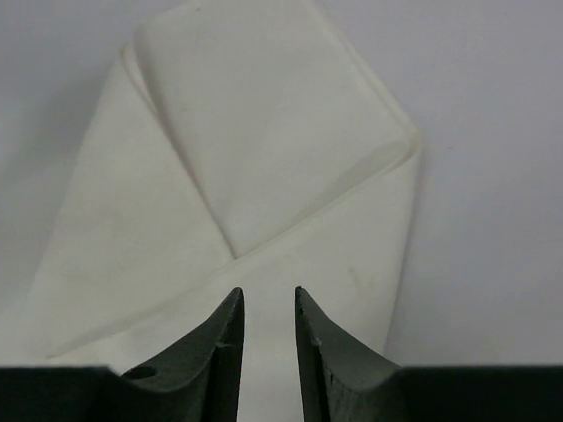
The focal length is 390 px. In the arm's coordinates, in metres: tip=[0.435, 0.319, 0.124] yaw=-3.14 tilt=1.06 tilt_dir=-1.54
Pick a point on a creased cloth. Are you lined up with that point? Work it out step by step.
Creased cloth: pixel (255, 130)
Spot straight below the gripper: (277, 304)
Offset right in the image ≈ -0.015 m
Offset up in the image ≈ 0.121 m
Image right, in the arm's axes = (cos(yaw), sin(yaw)) = (cos(-3.14), sin(-3.14)) = (-1.000, -0.002)
Image up, in the arm's axes = (-sin(yaw), cos(yaw)) = (0.002, -1.000)
Move = offset right · image right + offset up · image up = -0.015 · (-1.000, -0.002) + 0.121 · (0.002, -1.000) = (0.015, -0.121) m
Goal = tip + move = (0.435, 0.319) + (0.015, -0.121) = (0.450, 0.198) m
Length of the move = √(0.015² + (-0.121)²) = 0.122 m
Lined up (within 0.02 m)? 0.122 ≥ 0.02, so no
